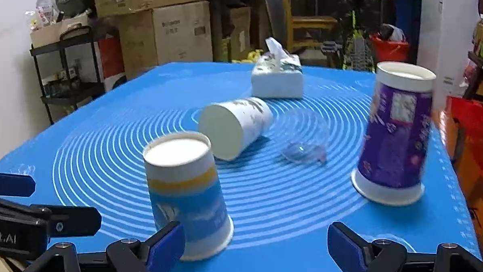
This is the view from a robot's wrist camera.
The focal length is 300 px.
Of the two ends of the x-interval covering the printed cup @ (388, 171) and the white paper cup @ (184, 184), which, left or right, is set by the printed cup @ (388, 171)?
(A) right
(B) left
A
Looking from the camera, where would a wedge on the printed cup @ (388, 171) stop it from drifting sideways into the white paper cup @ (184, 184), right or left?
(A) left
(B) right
A
